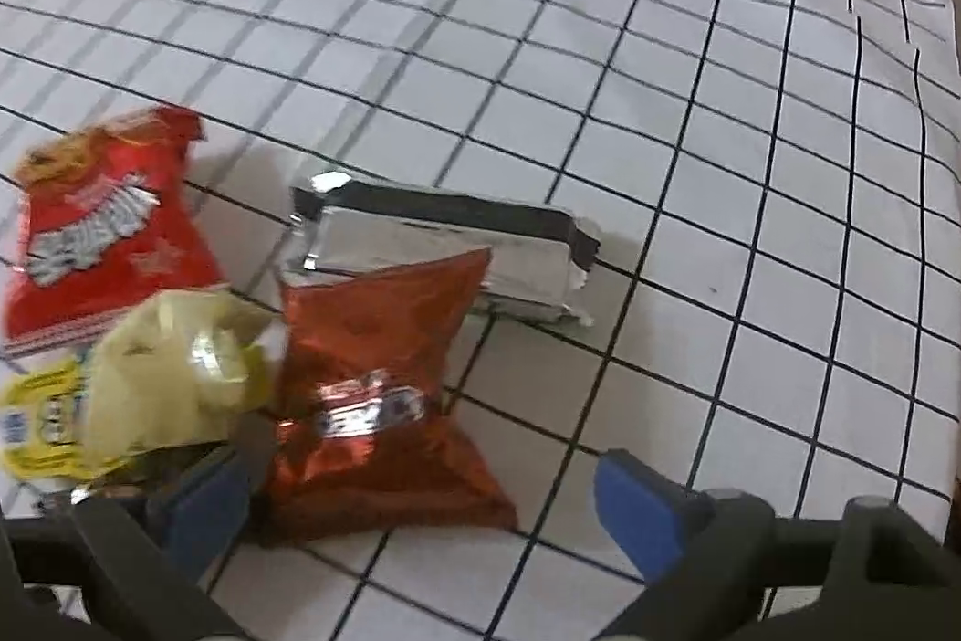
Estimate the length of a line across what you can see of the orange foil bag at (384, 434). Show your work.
Real span ≈ 8.5 cm
Opposite edges: (374, 273), (390, 526)
Span in the image = √((390 − 374)² + (526 − 273)²) = 254 px
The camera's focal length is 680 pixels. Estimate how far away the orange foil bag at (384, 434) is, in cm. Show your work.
Distance = focal length × real span ÷ span in the image = 680 × 8.5 ÷ 254 = 22.8 cm
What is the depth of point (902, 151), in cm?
30.7
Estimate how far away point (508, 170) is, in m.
0.302
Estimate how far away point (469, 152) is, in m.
0.306
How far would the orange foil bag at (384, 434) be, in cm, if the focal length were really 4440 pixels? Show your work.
Distance = focal length × real span ÷ span in the image = 4440 × 8.5 ÷ 254 = 148.6 cm
